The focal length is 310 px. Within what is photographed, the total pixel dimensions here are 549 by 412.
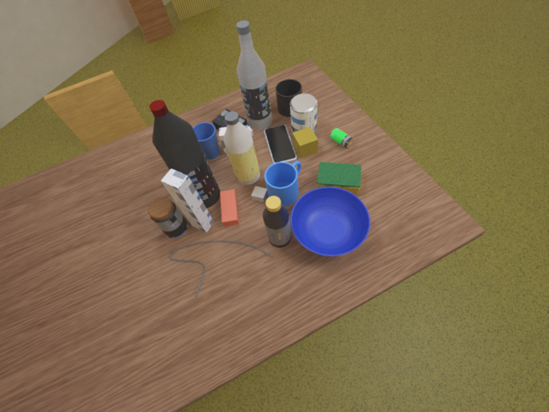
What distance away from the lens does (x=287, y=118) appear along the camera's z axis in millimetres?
969

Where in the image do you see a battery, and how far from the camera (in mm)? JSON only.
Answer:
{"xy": [342, 138], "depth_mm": 865}

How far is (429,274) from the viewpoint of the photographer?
5.183ft

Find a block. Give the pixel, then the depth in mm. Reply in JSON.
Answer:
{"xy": [305, 142], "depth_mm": 839}

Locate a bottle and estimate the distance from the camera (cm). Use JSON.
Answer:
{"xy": [276, 222], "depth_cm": 64.3}

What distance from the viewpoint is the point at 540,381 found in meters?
1.305

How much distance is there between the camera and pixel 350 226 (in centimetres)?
74.7

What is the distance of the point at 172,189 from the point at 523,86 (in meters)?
2.649

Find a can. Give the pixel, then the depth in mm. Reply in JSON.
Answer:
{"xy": [303, 112], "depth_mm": 826}

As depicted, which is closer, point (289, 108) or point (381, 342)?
point (289, 108)

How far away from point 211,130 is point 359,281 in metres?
0.564

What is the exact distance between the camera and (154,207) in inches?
27.91

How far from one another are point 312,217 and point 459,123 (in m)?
1.835

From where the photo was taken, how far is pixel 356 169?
0.800m

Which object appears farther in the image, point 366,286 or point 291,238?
point 291,238

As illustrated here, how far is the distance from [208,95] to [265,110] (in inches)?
69.37

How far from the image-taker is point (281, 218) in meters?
0.642

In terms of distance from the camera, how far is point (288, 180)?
0.830 metres

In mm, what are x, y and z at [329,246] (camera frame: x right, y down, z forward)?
(130, 95, 728)

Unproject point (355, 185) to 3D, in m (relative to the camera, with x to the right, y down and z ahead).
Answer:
(0.204, -0.051, 0.774)

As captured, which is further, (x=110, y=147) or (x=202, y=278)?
(x=110, y=147)
